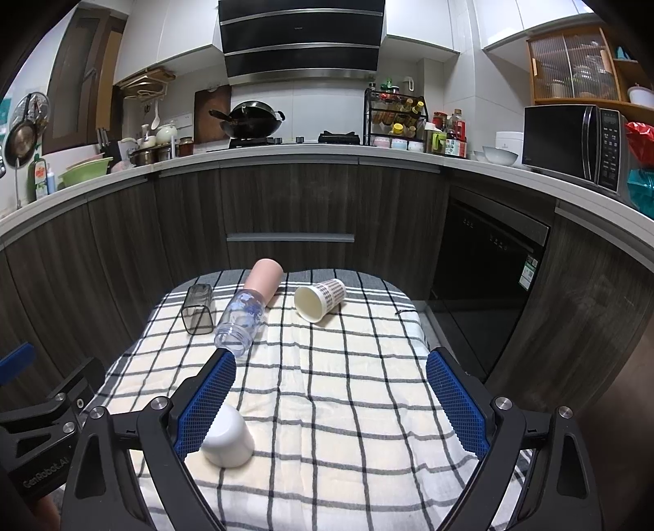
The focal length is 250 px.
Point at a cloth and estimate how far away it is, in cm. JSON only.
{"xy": [357, 445], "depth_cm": 25.6}
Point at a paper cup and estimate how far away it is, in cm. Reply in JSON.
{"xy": [316, 299], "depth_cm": 44.7}
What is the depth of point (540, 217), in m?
0.431
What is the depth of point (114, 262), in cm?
72.2
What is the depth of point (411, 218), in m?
1.031
